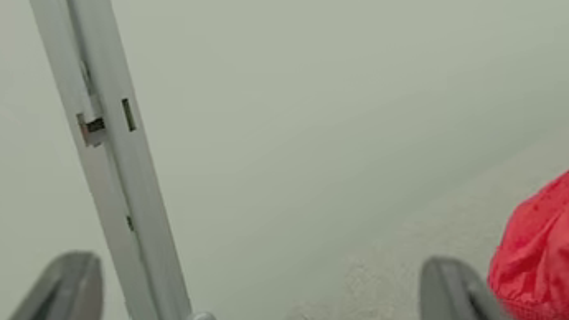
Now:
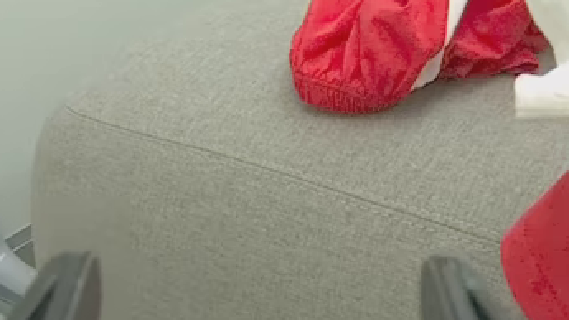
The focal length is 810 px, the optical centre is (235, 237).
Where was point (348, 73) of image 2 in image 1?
[540, 296]
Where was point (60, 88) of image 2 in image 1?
[295, 276]
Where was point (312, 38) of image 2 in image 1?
[507, 263]
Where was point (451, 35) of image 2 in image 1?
out of view
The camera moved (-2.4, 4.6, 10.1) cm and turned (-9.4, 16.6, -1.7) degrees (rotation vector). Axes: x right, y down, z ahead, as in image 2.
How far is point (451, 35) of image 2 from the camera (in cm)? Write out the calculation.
Same point in image 1: out of view, so can't triangulate
Estimated depth ≈ 43.7 cm
